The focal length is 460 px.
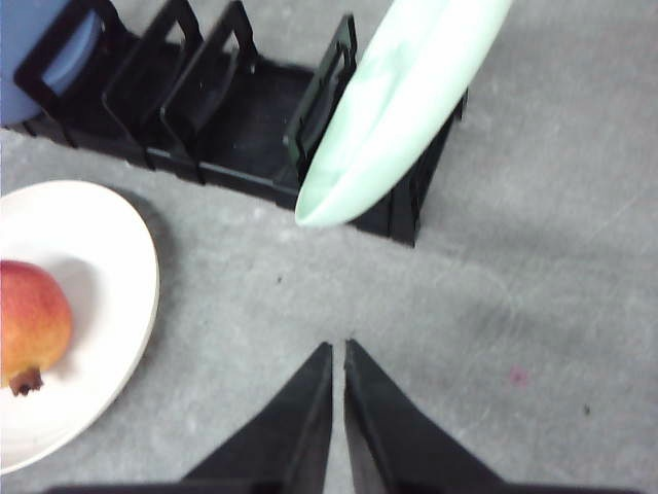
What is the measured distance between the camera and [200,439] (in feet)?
0.926

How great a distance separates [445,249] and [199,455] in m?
0.197

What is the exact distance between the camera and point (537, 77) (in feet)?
1.126

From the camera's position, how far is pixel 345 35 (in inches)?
11.90

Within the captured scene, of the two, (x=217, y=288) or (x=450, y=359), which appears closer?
(x=450, y=359)

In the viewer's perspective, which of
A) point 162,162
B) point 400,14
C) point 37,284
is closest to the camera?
point 37,284

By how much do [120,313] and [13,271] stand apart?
6.8 cm

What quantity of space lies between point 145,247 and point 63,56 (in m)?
0.176

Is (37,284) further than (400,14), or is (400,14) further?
(400,14)

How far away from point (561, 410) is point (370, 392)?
0.205 metres

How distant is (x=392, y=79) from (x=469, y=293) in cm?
15.0

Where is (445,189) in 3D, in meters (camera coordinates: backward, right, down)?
(-0.320, 0.074, -0.038)

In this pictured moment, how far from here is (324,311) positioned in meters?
0.300

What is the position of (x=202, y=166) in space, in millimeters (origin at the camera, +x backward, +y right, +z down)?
(-341, -100, -58)

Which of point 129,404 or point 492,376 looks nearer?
point 492,376

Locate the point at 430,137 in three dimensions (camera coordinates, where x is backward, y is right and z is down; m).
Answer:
(-0.189, 0.037, -0.044)

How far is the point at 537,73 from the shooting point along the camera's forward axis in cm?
34.5

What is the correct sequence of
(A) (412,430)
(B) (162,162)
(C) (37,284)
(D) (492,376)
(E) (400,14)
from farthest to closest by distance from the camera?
(B) (162,162) → (E) (400,14) → (C) (37,284) → (D) (492,376) → (A) (412,430)

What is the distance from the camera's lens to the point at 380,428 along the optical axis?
8.1cm

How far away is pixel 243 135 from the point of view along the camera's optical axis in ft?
1.189

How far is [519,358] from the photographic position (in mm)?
268

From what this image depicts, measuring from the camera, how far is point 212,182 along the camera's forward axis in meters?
0.354

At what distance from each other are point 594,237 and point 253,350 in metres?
0.225
